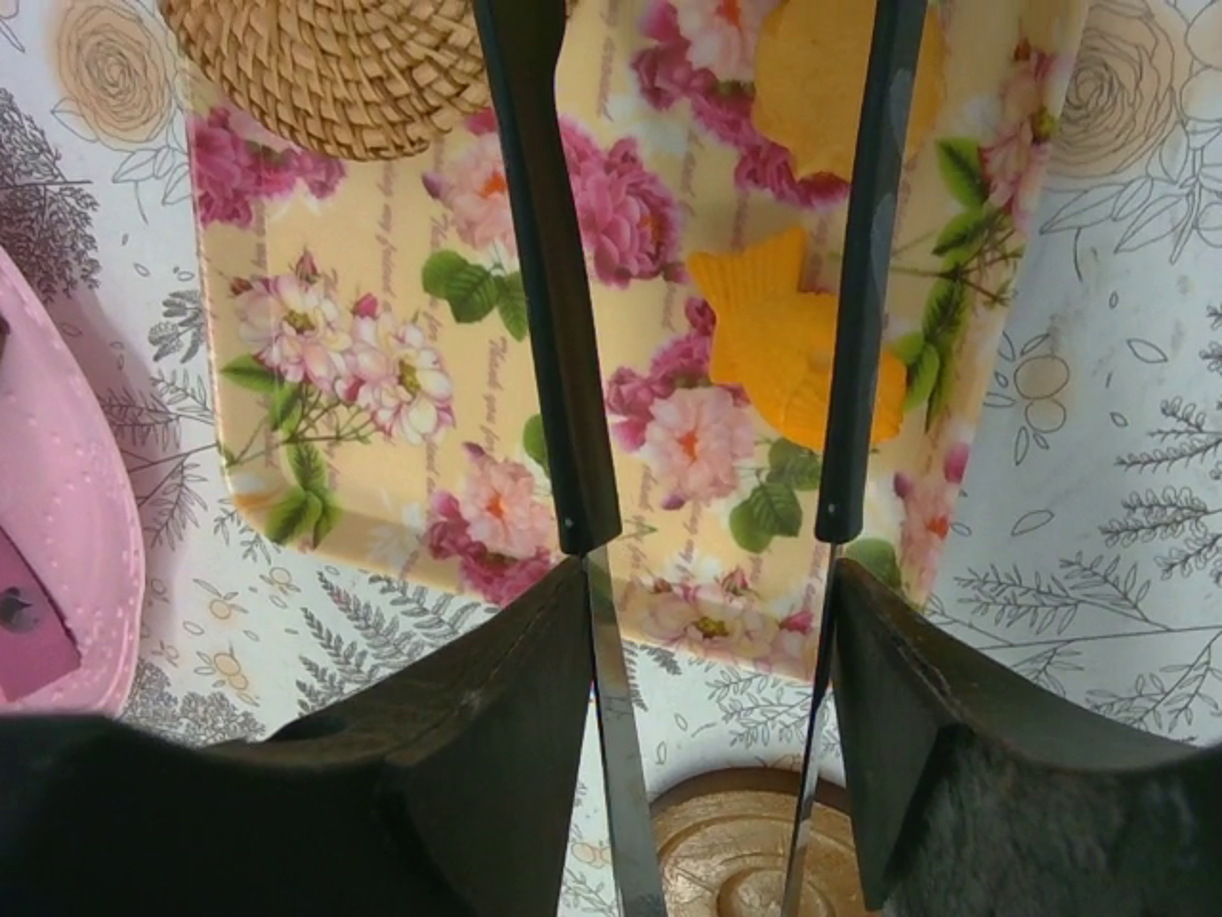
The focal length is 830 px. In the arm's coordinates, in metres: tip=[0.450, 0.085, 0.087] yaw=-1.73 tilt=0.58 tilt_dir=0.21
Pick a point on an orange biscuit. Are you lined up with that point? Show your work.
Orange biscuit: at (787, 346)
Going straight down, the gripper lands at: (782, 441)
Error right in the image ~ 0.003 m
Error up in the image ~ 0.029 m
Image right, in the arm's axes = (cos(yaw), sin(yaw)) = (cos(-1.73), sin(-1.73)) = (-0.159, -0.987)
Image up, in the arm's axes = (-sin(yaw), cos(yaw)) = (0.987, -0.159)
Move = error right * image right + error up * image up = 0.003 * (-0.159, -0.987) + 0.029 * (0.987, -0.159) = (0.028, -0.008) m
Goal = tip + move = (0.450, 0.085) + (0.028, -0.008) = (0.478, 0.077) m
Distance to move = sqrt(0.028**2 + (-0.008)**2) = 0.029 m
Lined up (within 0.02 m)? 0.029 >= 0.02, so no
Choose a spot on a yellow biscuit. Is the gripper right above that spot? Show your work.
Yellow biscuit: at (814, 58)
Going straight down, the gripper lands at: (782, 441)
Error right in the image ~ 0.008 m
Error up in the image ~ 0.090 m
Image right, in the arm's axes = (cos(yaw), sin(yaw)) = (cos(-1.73), sin(-1.73)) = (-0.159, -0.987)
Image up, in the arm's axes = (-sin(yaw), cos(yaw)) = (0.987, -0.159)
Move = error right * image right + error up * image up = 0.008 * (-0.159, -0.987) + 0.090 * (0.987, -0.159) = (0.088, -0.022) m
Goal = tip + move = (0.450, 0.085) + (0.088, -0.022) = (0.538, 0.063) m
Distance to move = sqrt(0.088**2 + (-0.022)**2) = 0.091 m
Lined up (within 0.02 m)? 0.091 >= 0.02, so no
